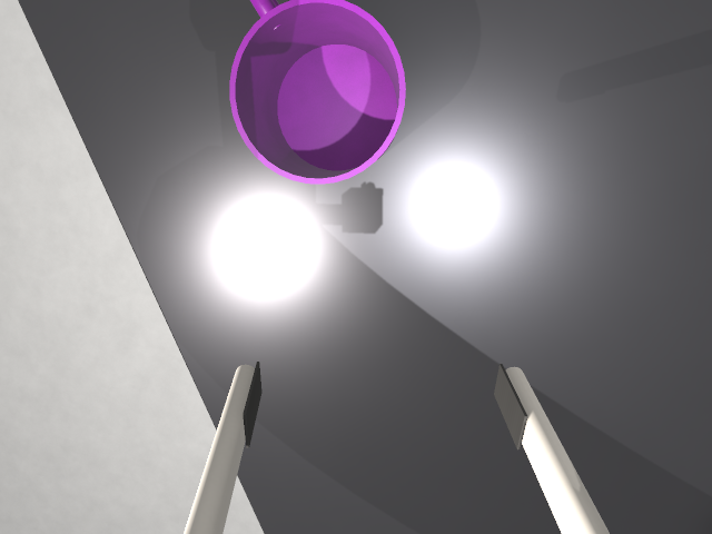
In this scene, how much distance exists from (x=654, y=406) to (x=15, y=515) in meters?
1.694

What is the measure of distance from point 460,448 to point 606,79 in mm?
292

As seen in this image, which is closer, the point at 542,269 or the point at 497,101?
the point at 497,101

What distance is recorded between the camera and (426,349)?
369 mm

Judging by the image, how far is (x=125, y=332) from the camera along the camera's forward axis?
3.912 feet

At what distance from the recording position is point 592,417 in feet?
1.224

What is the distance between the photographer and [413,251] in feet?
1.154

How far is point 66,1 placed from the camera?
0.326 m

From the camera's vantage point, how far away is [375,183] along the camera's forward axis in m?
0.342

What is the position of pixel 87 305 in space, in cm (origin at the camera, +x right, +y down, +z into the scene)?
(-68.0, 9.7, 118.2)

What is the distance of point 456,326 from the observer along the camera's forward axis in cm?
36.3

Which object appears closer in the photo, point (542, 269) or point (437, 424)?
point (542, 269)

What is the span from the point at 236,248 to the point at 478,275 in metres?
0.184

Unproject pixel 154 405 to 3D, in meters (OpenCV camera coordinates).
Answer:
(-0.533, 0.366, 1.238)

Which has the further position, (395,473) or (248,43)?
(395,473)

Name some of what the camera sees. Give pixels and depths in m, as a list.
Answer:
- mug (317, 89): 0.325 m

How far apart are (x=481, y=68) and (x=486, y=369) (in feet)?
0.719

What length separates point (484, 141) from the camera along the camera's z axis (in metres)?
0.330
